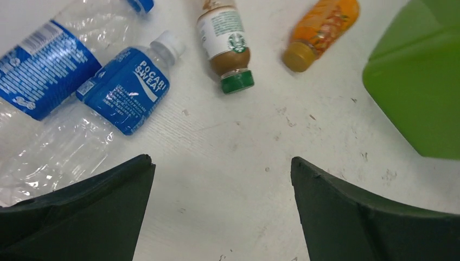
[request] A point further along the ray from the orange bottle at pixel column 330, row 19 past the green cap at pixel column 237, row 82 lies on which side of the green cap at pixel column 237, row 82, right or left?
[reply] left
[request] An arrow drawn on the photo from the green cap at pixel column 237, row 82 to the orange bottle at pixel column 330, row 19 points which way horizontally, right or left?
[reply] right
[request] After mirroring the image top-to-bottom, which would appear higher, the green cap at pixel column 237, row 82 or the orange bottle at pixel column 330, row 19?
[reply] the green cap
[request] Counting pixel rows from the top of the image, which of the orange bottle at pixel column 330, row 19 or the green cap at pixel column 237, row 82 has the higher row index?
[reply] the green cap
